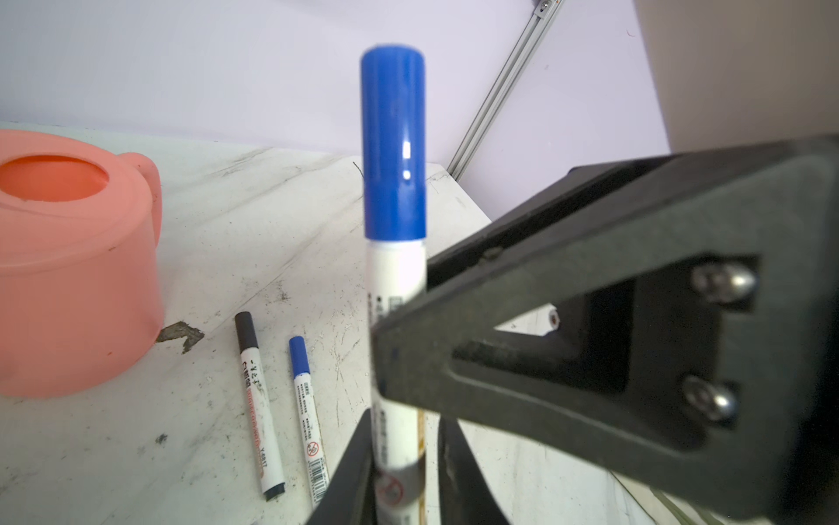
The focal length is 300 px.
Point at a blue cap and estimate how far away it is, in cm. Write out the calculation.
Position in the image: (391, 64)
Edges: (363, 144), (424, 142)
Size in pixels = sqrt((424 - 363)^2 + (144 - 142)^2) = 61 px
True size: about 1.2 cm
Distance from the camera = focal length * true size / size in pixels = 300 * 1.2 / 61 = 5.9 cm
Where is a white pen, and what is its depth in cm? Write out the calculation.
Position in the image: (269, 462)
Edges: (240, 312), (275, 496)
Size in pixels = sqrt((275 - 240)^2 + (496 - 312)^2) = 187 px
True size: about 13.7 cm
Distance from the camera = focal length * true size / size in pixels = 300 * 13.7 / 187 = 22.0 cm
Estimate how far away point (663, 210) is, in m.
0.05
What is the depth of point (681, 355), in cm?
5.6
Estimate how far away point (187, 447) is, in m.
0.20
